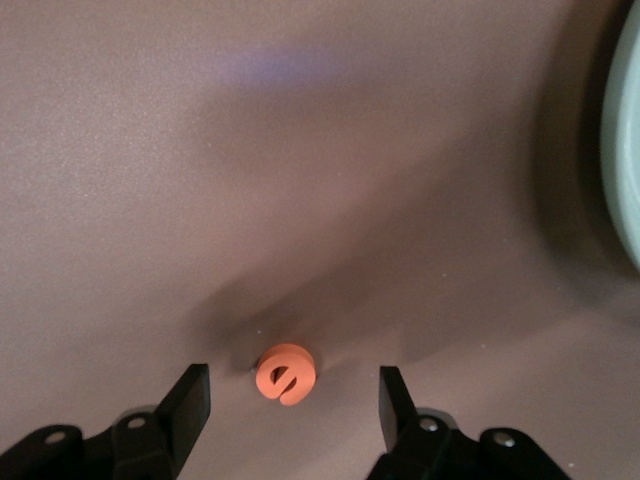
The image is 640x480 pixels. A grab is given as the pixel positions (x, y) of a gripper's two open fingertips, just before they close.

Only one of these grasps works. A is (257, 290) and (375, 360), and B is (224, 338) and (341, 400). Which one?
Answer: B

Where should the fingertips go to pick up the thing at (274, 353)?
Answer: [[232, 372], [338, 371]]

